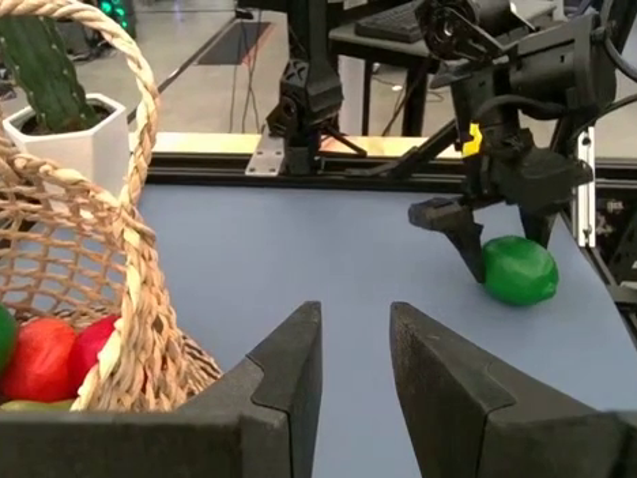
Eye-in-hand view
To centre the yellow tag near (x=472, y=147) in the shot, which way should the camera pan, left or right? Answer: right
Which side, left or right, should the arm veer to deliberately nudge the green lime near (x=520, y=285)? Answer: right
